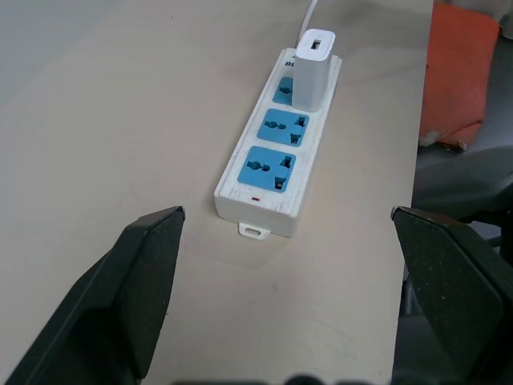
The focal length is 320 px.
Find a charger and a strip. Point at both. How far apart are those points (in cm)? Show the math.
Charger: at (313, 69), depth ≈ 21.6 cm
Strip: at (272, 153), depth ≈ 22.2 cm
Offset across the image ≈ 6.3 cm
Depth offset = 22.2 - 21.6 = 0.6 cm
Total distance = sqrt(offset across the image^2 + depth offset^2) = sqrt(6.3^2 + 0.6^2) = 6.3 cm
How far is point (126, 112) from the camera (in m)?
0.294
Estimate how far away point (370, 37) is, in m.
0.346
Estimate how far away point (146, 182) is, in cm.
25.2
